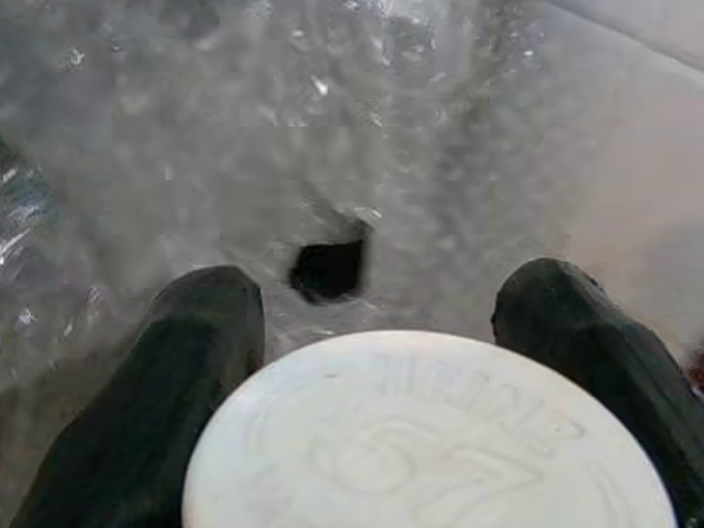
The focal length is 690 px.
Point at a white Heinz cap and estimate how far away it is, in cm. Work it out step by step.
Pixel: (412, 498)
Opposite edges: (184, 499), (667, 499)
Apparent size = 667 - 184 = 483 px
True size ≈ 4.1 cm
Depth = focal length * true size / apparent size = 690 * 4.1 / 483 = 5.9 cm
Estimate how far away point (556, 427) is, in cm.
6.2
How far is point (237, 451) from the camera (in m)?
0.061
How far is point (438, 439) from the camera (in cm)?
6.1
